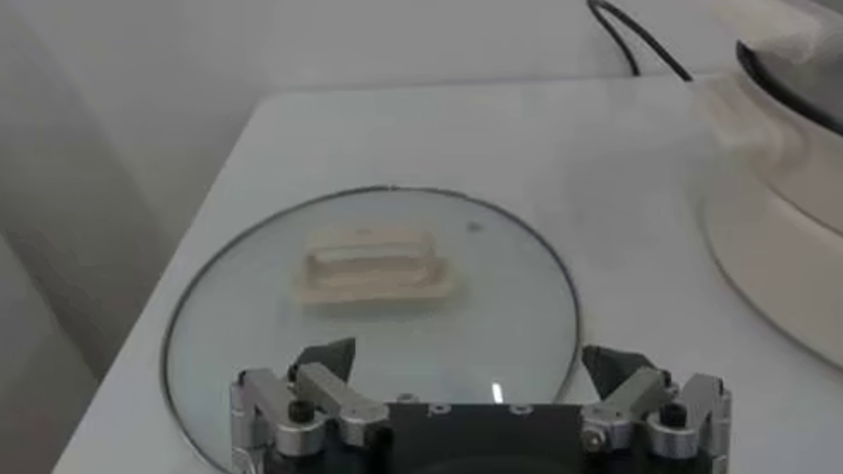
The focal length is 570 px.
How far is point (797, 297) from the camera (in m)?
0.35
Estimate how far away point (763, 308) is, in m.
0.37
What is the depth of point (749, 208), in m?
0.37
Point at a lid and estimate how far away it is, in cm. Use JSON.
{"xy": [412, 270], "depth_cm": 37.6}
